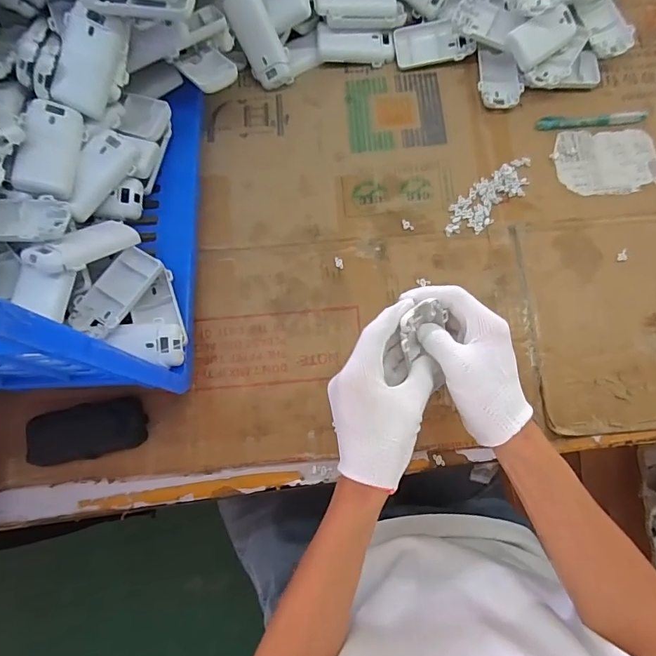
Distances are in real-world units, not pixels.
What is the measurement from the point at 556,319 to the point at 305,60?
0.42 meters

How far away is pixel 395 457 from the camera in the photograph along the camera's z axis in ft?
1.04

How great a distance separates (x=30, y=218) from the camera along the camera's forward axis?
0.41m

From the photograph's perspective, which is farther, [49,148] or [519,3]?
[519,3]

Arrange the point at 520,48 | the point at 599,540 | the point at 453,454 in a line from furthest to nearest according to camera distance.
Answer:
the point at 520,48
the point at 453,454
the point at 599,540

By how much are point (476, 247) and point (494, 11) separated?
275 mm

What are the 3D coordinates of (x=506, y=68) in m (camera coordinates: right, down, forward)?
(0.211, -0.302, 0.513)

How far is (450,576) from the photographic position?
0.42 m

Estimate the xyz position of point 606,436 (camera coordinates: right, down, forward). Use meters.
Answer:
(0.285, 0.110, 0.409)

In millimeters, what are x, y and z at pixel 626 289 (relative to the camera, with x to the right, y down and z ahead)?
(323, -41, 444)

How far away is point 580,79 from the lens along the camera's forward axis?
1.651 ft

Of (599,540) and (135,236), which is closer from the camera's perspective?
(599,540)

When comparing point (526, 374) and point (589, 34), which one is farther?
point (589, 34)

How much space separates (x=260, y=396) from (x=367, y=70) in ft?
1.34

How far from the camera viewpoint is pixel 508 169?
488 millimetres

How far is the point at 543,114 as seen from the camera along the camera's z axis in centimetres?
50.5

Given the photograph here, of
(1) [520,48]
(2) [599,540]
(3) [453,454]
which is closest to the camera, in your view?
(2) [599,540]

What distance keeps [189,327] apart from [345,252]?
0.600 ft

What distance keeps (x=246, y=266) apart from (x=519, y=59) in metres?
0.38

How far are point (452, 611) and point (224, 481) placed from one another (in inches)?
9.84

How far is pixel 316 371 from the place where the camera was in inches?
17.84

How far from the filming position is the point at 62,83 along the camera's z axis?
443mm

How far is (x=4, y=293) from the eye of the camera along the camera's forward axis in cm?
40.6
